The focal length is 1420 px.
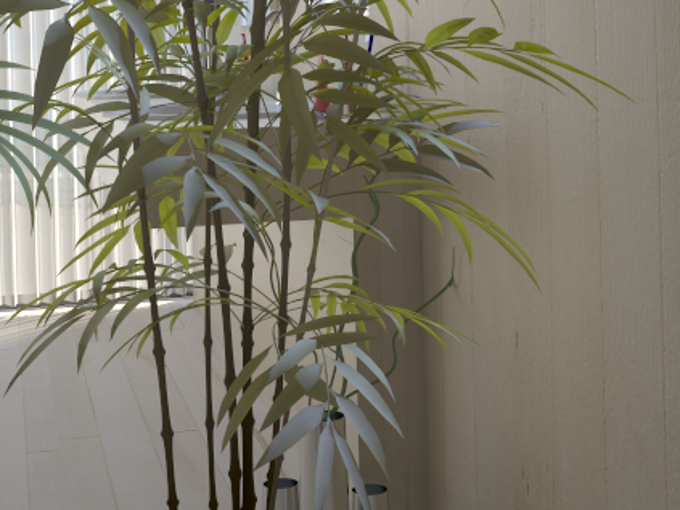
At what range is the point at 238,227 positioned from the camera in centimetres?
402

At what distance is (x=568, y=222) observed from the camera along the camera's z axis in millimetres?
2009

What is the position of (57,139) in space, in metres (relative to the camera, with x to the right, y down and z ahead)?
(-1.00, -0.41, 5.02)

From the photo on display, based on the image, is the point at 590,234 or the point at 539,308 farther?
the point at 539,308

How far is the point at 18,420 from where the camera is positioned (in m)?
3.66

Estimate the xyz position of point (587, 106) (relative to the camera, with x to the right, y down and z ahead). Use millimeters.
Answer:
(334, -199, 1909)

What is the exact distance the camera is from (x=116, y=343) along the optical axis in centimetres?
453

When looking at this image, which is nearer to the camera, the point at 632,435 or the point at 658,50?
the point at 658,50

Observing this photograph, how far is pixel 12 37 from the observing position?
4934 millimetres

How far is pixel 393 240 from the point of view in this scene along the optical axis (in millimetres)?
2713

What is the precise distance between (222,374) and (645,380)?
2395mm

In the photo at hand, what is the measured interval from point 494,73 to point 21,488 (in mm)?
1480

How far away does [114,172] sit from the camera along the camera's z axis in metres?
3.14

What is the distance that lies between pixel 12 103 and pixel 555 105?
3.29m

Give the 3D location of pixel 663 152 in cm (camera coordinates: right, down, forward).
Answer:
(39, -12, 170)

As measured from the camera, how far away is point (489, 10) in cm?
226

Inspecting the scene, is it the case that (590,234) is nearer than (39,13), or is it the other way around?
(590,234)

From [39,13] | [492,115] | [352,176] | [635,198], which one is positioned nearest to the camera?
[635,198]

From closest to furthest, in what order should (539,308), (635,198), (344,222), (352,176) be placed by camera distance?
(344,222) → (635,198) → (539,308) → (352,176)

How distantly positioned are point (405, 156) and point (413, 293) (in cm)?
108

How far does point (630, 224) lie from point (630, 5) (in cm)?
28

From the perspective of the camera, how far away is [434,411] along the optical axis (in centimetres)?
272

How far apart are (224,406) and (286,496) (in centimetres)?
124
